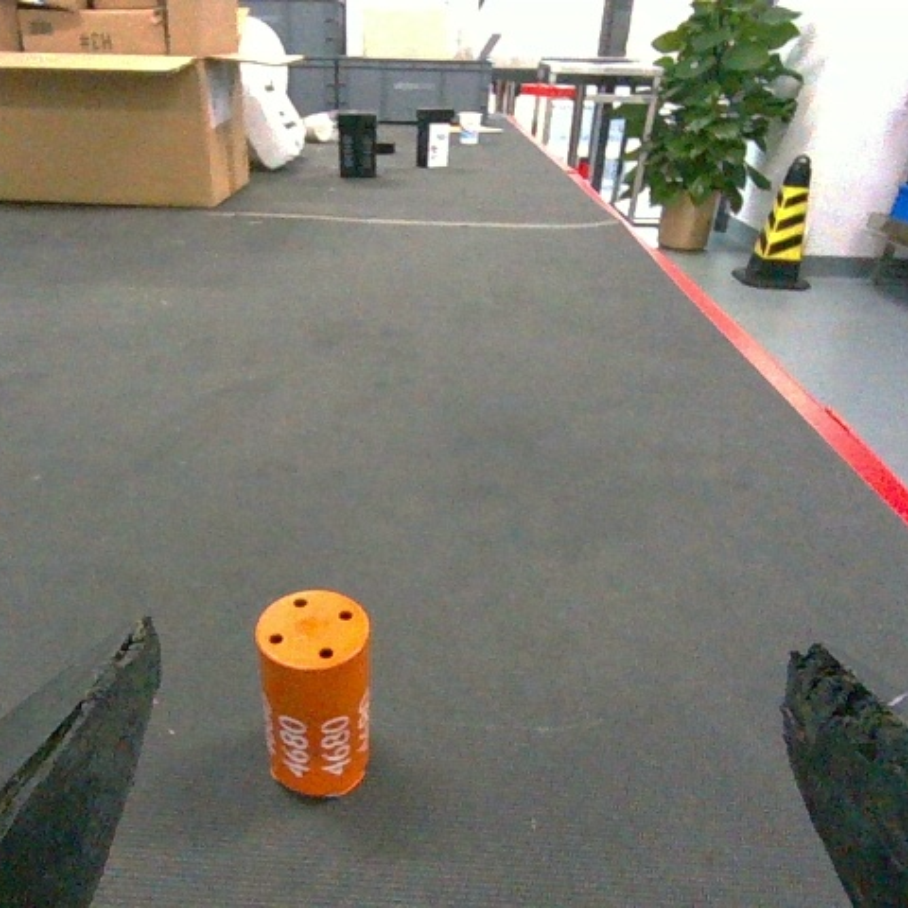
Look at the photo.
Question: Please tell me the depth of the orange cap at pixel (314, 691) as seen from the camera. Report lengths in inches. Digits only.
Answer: 11.4

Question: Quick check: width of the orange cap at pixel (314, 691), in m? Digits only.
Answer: 0.043

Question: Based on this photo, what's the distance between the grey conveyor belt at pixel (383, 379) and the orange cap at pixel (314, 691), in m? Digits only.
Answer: 0.479

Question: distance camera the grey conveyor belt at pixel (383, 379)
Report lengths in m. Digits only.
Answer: 0.734

